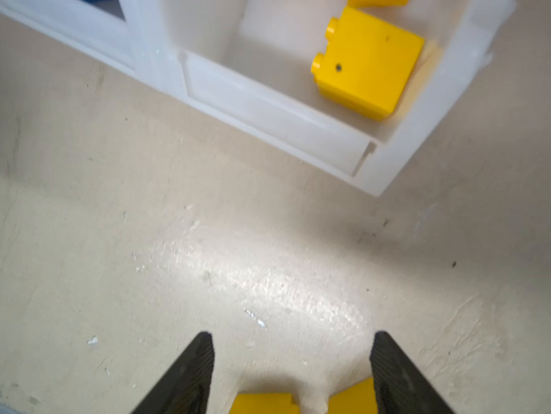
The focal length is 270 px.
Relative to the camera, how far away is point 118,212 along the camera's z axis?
19.7cm

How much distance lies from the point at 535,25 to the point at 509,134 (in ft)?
0.173

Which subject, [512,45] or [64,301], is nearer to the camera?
[512,45]

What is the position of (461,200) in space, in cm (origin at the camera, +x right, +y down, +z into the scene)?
(10.5, -0.4, 14.6)

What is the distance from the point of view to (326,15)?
0.147 metres

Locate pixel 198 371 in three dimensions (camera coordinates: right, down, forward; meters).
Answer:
(-0.022, 0.046, 0.085)

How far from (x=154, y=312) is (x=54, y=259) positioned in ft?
0.280

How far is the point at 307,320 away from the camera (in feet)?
0.574

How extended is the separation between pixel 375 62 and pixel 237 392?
205 mm

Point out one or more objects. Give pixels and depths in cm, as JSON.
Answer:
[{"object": "table", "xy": [78, 230], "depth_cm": 20.6}, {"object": "sorted yellow bricks", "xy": [366, 63], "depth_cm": 11.7}]

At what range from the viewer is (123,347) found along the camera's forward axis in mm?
209

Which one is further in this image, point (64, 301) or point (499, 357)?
point (64, 301)

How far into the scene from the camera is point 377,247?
16.0 centimetres

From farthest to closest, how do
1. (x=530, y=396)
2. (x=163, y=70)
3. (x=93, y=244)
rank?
(x=93, y=244)
(x=530, y=396)
(x=163, y=70)

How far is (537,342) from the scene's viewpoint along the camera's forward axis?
0.481 ft

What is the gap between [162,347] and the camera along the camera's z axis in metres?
0.201

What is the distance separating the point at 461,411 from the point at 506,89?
0.576 feet

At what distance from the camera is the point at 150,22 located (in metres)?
0.111
